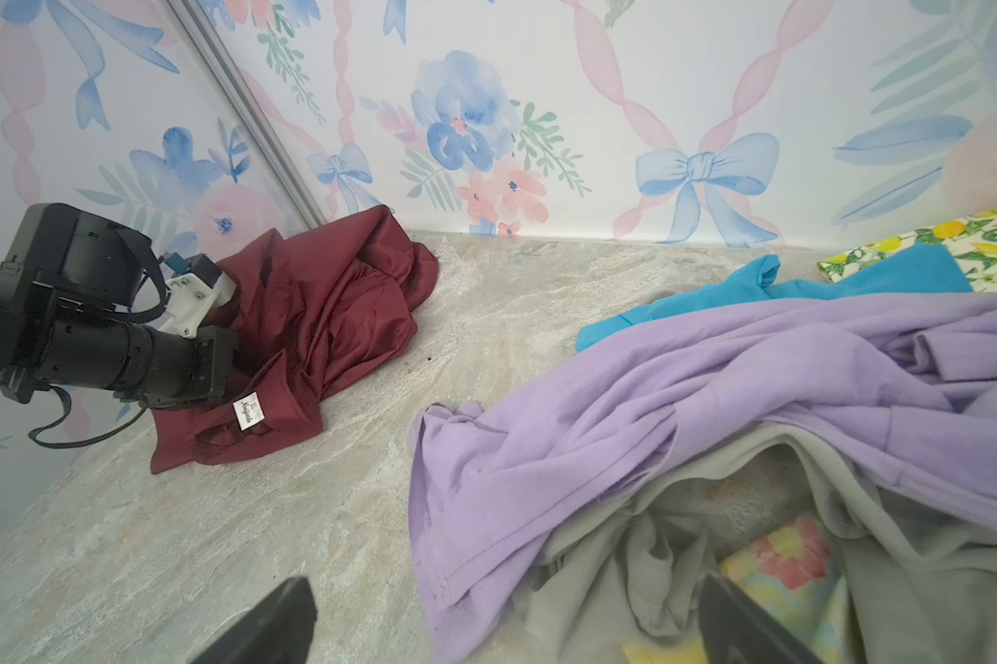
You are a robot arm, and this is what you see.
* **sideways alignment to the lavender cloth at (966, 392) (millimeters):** right by 248
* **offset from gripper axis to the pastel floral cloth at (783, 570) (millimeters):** right by 169, down by 127
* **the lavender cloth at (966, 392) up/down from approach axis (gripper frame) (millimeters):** down by 23
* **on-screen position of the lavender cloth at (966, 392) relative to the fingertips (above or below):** above
